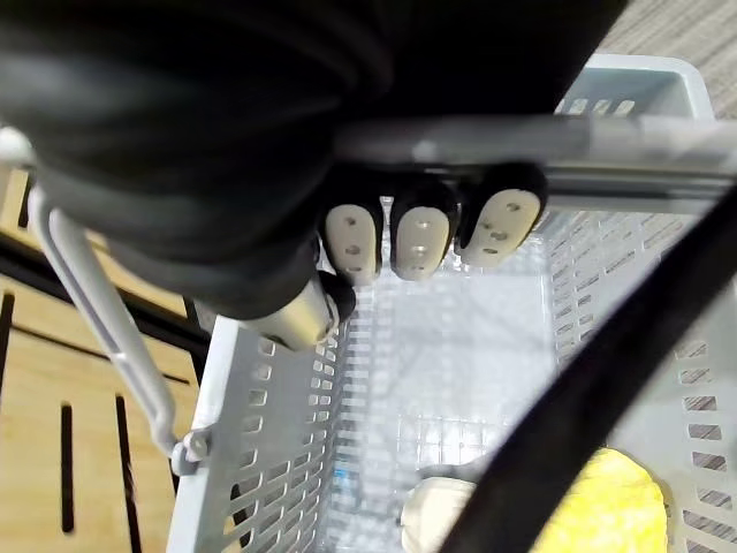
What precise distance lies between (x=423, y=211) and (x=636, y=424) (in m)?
0.23

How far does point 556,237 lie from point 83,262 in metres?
0.36

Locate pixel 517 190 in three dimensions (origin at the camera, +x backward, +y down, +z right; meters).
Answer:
(-0.073, -0.021, 0.033)

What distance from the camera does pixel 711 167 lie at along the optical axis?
7.1 centimetres

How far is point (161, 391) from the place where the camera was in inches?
4.71

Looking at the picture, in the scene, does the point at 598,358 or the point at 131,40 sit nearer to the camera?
the point at 131,40

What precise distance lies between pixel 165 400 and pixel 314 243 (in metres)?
0.09

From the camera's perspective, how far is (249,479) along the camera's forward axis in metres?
0.20

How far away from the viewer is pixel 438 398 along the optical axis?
0.34 m

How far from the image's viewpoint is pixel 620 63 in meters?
0.20

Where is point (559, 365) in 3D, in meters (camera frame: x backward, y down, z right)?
(-0.317, 0.069, 0.182)

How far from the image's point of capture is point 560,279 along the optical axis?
12.60 inches

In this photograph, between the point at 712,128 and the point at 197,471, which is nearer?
the point at 712,128

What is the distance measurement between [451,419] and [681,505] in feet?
0.55

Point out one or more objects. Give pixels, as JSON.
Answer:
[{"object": "basket", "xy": [266, 391]}]

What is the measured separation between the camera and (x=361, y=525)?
31.3 cm

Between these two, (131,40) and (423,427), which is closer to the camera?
(131,40)

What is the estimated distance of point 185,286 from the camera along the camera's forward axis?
6.9 cm
